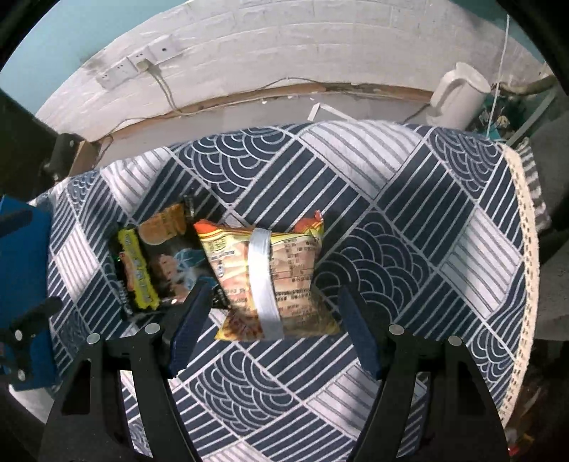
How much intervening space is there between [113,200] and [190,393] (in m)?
0.196

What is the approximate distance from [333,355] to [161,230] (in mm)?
149

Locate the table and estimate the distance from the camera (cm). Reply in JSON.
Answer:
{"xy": [409, 220], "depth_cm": 13.9}

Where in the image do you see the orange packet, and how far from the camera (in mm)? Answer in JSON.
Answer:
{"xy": [270, 277], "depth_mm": 98}

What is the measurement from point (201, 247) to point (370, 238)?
0.381 ft

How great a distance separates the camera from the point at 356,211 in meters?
0.146

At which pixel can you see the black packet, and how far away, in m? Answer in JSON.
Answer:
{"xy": [152, 263], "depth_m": 0.135}

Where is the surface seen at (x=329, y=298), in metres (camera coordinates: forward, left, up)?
(0.144, -0.037, -0.047)

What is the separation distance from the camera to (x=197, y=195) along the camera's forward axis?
16.2 centimetres

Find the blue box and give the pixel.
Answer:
(25, 280)

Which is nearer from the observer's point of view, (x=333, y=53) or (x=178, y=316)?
(x=178, y=316)

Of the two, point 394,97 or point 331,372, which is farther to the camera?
point 394,97

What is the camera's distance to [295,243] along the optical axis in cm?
10.4

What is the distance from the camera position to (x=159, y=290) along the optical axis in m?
0.137

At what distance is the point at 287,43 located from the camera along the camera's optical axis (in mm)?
426

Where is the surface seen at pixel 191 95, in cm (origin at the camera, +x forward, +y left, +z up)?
(60.3, 28.7, 46.0)

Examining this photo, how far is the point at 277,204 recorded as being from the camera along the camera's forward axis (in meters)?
0.153

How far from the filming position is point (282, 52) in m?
0.458

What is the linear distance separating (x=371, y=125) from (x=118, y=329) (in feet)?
0.964

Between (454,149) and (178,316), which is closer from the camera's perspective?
(178,316)

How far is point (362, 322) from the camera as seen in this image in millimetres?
80
